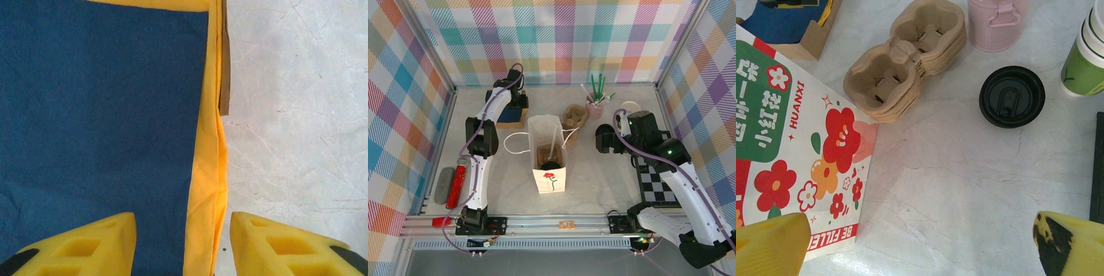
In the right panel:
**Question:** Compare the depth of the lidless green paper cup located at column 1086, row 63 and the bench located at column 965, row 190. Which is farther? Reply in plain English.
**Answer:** Of the lidless green paper cup located at column 1086, row 63 and the bench located at column 965, row 190, the one farther from the camera is the bench.

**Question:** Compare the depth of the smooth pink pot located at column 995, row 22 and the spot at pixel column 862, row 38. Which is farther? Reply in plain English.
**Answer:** Of the smooth pink pot located at column 995, row 22 and the spot at pixel column 862, row 38, the one farther from the camera is the spot at pixel column 862, row 38.

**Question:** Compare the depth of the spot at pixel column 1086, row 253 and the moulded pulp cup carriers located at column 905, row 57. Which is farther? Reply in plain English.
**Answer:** Of the spot at pixel column 1086, row 253 and the moulded pulp cup carriers located at column 905, row 57, the one farther from the camera is the moulded pulp cup carriers located at column 905, row 57.

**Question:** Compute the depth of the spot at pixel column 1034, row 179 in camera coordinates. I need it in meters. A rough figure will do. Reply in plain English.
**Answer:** The distance between the lens and the spot at pixel column 1034, row 179 is 0.33 meters.

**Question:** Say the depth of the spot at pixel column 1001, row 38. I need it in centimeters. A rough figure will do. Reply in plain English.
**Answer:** In this image, the depth of the spot at pixel column 1001, row 38 is roughly 37 centimeters.

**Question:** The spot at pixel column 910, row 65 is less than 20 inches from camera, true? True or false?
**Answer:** True.

